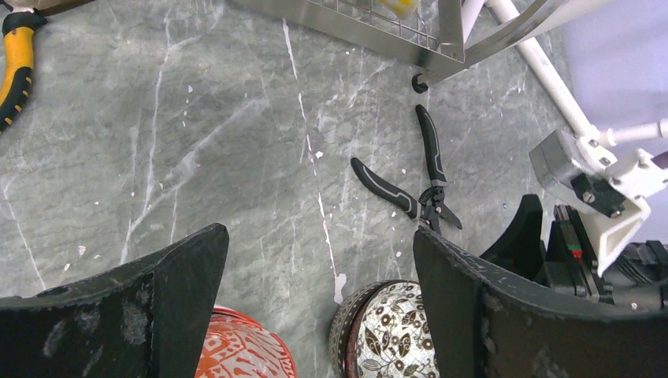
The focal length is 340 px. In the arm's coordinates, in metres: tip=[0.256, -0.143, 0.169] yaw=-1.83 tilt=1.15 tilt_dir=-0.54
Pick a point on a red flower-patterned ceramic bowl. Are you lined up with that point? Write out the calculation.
Red flower-patterned ceramic bowl: pixel (244, 352)
Spot straight below the gripper: (225, 240)
Error right in the image ≈ -0.011 m, after correcting for the viewing angle (in raw pixels, the point is right of the landing spot)
Error up in the image ≈ -0.064 m
Image right, in the arm's axes = (cos(yaw), sin(yaw)) = (cos(-1.83), sin(-1.83)) = (-0.256, -0.967)
Image up, in the arm's axes = (-sin(yaw), cos(yaw)) = (0.967, -0.256)
Move = error right · image right + error up · image up = -0.011 · (-0.256, -0.967) + (-0.064) · (0.967, -0.256) = (-0.059, 0.027) m
Goal = tip + move = (0.256, -0.143) + (-0.059, 0.027) = (0.197, -0.116) m
Distance to move = √((-0.059)² + 0.027²) = 0.065 m
Lined up (within 0.02 m)? 0.065 ≥ 0.02, so no
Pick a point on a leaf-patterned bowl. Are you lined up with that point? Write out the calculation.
Leaf-patterned bowl: pixel (393, 344)
Spot straight below the gripper: (225, 240)
Error right in the image ≈ 0.119 m
Error up in the image ≈ -0.081 m
Image right, in the arm's axes = (cos(yaw), sin(yaw)) = (cos(-1.83), sin(-1.83)) = (-0.256, -0.967)
Image up, in the arm's axes = (-sin(yaw), cos(yaw)) = (0.967, -0.256)
Move = error right · image right + error up · image up = 0.119 · (-0.256, -0.967) + (-0.081) · (0.967, -0.256) = (-0.109, -0.094) m
Goal = tip + move = (0.256, -0.143) + (-0.109, -0.094) = (0.147, -0.237) m
Distance to move = √((-0.109)² + (-0.094)²) = 0.144 m
Lined up (within 0.02 m)? 0.144 ≥ 0.02, so no
